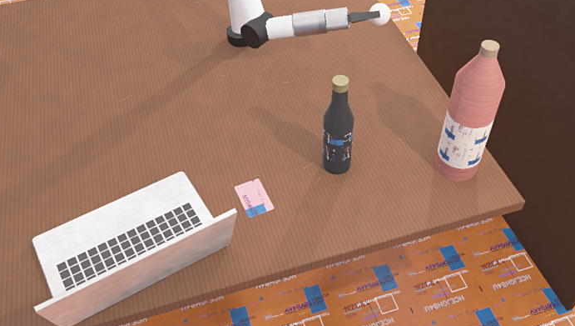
Input: Could you estimate how far the bottle @ <470, 114> is from the camera?
(A) 65.8 cm
(B) 43.0 cm
(C) 100.7 cm
Output: (C)
Input: Can you tell me whether the laptop @ <125, 240> or the spot at <567, 37> is closer to the camera?
(A) the spot at <567, 37>
(B) the laptop @ <125, 240>
Output: (B)
Input: Camera distance of the card @ <254, 198>?
(A) 56.5 cm
(B) 160.5 cm
(C) 113.4 cm
(D) 80.0 cm
Output: (C)
Input: If I'm looking through this camera, how far away is the spot at <88, 258>?
(A) 186.4 cm
(B) 334.5 cm
(C) 103.9 cm
Output: (C)
Input: How far are the card @ <254, 198> and the laptop @ <125, 240> from each other?
(A) 54.2 cm
(B) 25.9 cm
(C) 5.9 cm
(D) 12.3 cm
Output: (B)
Input: how far between the spot at <567, 37> and the bottle @ <470, 114>
(A) 33.6 cm
(B) 57.7 cm
(C) 170.2 cm
(D) 99.1 cm
Output: (B)
Input: Tell me the distance between the spot at <271, 208> and the spot at <88, 258>.
(A) 35.2 cm
(B) 55.8 cm
Output: (A)
